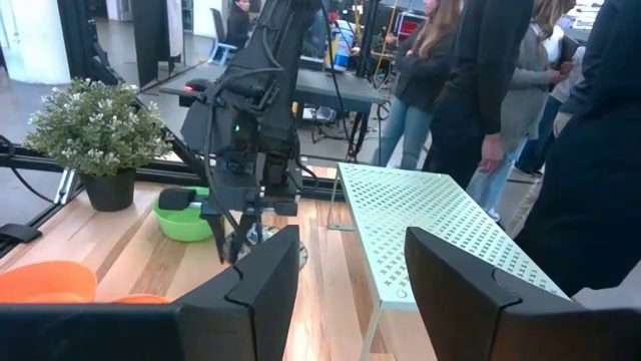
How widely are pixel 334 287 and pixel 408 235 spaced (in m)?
0.419

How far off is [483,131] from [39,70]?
13.787ft

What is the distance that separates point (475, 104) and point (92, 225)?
1262 mm

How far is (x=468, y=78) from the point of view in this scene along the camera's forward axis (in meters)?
1.250

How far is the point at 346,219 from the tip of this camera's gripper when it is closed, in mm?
572

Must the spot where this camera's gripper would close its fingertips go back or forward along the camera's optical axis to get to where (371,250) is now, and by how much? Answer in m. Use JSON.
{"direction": "forward", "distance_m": 0.262}

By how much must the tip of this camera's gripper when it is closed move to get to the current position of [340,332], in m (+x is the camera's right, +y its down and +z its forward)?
(0.013, 0.177, 0.318)

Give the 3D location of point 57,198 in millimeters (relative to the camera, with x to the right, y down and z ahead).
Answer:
(-472, 25, 574)

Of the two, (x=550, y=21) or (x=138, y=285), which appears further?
(x=550, y=21)

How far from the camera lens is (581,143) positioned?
2.696 feet

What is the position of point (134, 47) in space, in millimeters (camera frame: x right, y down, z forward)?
(-2181, -1588, 3754)

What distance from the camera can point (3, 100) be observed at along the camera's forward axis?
9.450ft

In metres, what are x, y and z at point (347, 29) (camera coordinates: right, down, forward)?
(0.118, -0.724, 1.521)

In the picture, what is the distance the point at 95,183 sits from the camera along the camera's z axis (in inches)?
21.01

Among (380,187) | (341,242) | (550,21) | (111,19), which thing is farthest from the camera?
(111,19)

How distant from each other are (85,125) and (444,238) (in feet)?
1.748

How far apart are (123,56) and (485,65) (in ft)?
13.341

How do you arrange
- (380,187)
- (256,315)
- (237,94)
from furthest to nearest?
(380,187), (237,94), (256,315)

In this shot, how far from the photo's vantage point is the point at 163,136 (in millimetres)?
579

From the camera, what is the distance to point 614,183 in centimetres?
78.1

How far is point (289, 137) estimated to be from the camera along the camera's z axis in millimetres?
663

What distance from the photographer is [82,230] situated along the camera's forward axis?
1.706 ft

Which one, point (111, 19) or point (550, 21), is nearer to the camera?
point (550, 21)

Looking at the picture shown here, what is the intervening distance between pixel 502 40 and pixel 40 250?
4.414 ft

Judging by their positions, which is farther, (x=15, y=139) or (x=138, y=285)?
(x=15, y=139)

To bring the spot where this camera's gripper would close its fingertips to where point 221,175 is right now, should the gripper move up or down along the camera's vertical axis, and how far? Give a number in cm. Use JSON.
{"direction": "up", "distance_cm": 2.9}

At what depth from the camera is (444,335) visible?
0.080 meters
